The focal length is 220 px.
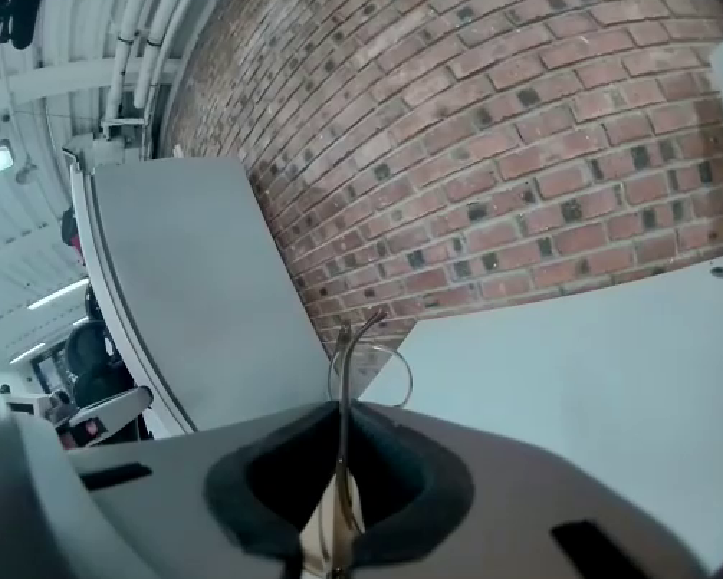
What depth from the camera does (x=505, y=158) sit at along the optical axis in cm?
35.6

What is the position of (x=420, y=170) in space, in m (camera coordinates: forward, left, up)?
(0.454, -0.136, 0.269)

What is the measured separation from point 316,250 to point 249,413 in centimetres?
53.9

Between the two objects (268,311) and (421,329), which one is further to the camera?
(268,311)

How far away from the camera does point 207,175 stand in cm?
54.7

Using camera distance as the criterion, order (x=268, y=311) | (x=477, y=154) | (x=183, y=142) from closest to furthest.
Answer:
(x=477, y=154), (x=268, y=311), (x=183, y=142)

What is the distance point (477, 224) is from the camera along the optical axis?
1.430 ft

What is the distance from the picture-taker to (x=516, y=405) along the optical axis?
0.224 m

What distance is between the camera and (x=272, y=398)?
0.570m

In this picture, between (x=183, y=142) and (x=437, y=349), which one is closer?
(x=437, y=349)

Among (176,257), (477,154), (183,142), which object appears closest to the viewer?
(477,154)

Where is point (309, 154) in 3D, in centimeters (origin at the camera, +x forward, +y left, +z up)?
(58.1, 14.9, 40.6)

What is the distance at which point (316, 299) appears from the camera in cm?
79.7

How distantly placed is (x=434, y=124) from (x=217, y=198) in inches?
24.78

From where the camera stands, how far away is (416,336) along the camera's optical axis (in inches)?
20.31

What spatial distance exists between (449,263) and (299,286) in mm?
556

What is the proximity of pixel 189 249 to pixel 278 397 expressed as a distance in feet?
1.636

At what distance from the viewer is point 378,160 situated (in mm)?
491

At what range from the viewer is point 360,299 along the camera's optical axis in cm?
68.6

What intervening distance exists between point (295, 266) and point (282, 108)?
0.552 m

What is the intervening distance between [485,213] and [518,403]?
14.31 inches

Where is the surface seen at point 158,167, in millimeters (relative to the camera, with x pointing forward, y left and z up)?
(426, 571, 360)

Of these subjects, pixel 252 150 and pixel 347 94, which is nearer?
pixel 347 94
